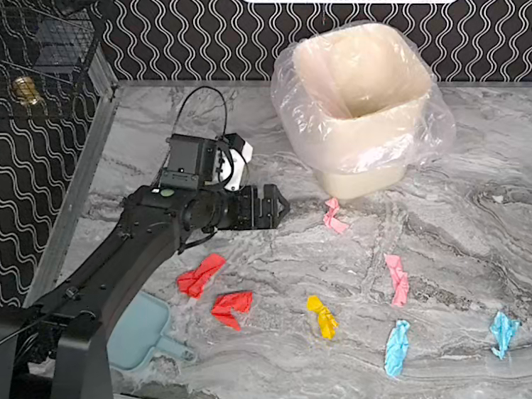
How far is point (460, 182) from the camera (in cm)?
106.0
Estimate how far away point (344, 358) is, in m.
0.851
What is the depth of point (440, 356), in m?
0.853
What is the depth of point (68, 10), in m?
0.939
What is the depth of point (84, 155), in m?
1.168
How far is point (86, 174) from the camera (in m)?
1.114
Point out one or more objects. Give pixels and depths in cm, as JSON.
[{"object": "pink paper scrap", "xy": [399, 278], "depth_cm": 92.4}, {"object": "clear plastic bin liner", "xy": [351, 101], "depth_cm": 106.6}, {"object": "pink paper scrap near bin", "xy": [333, 219], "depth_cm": 98.7}, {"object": "cream plastic waste bin", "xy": [365, 91], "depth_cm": 107.3}]
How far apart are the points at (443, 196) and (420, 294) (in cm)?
21.3
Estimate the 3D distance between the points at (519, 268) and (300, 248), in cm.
39.6
